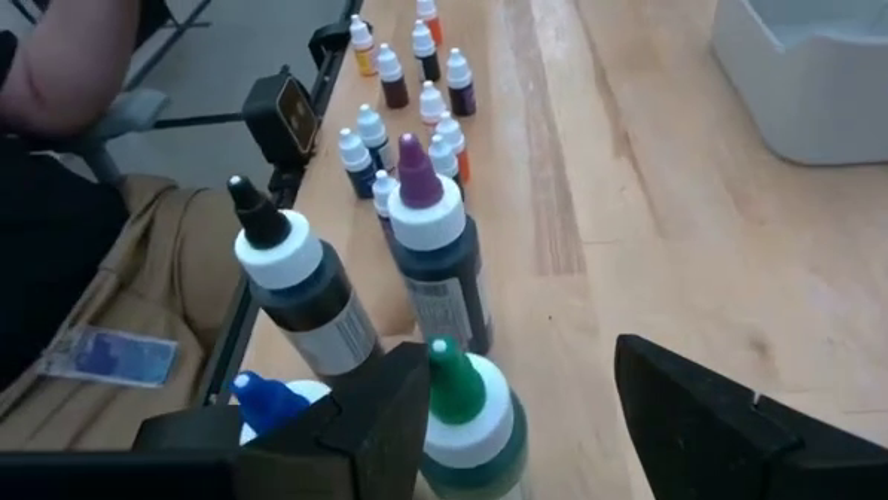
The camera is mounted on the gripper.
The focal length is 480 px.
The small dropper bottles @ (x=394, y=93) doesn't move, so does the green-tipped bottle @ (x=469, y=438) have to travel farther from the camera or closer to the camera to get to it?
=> farther
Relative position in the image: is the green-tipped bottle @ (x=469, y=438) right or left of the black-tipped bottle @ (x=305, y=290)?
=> right
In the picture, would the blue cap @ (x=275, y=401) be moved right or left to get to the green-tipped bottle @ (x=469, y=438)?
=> right
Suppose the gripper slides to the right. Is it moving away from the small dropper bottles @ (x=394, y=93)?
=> Yes
